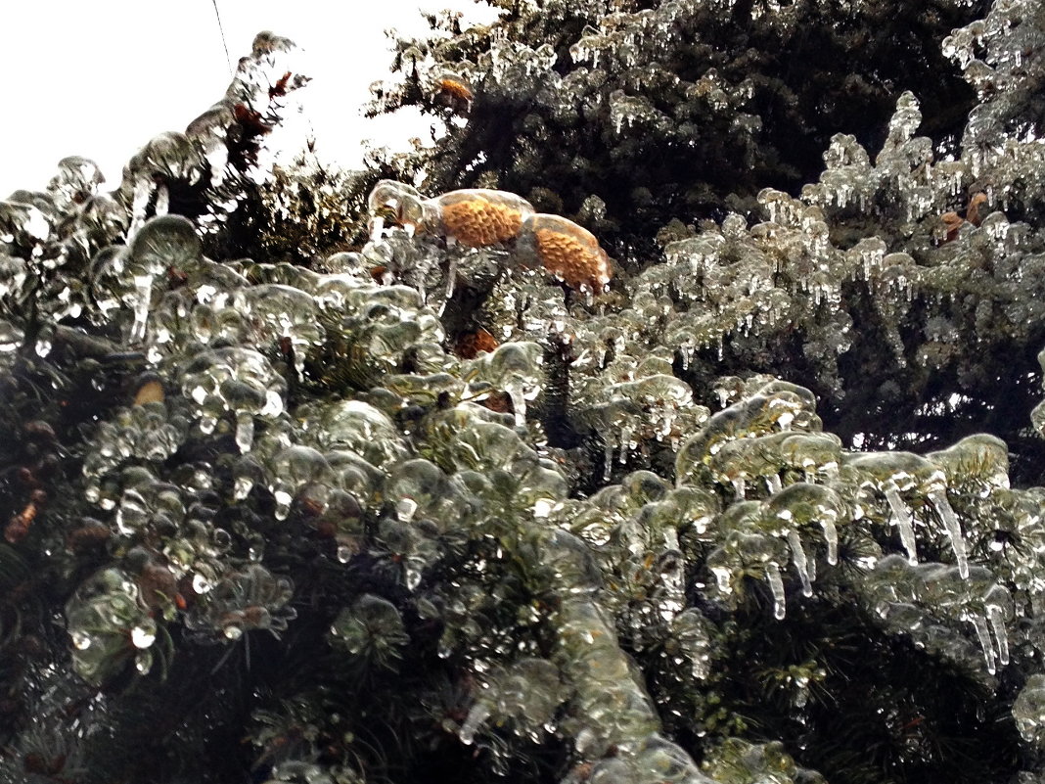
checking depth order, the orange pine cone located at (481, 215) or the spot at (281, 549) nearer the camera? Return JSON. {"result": "spot at (281, 549)"}
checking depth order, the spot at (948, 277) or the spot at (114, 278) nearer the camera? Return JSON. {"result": "spot at (114, 278)"}
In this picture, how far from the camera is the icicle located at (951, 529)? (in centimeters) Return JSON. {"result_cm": 89.3}
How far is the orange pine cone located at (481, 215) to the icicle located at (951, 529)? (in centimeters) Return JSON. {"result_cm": 56.4}
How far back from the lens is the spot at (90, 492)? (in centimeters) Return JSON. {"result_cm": 83.5}
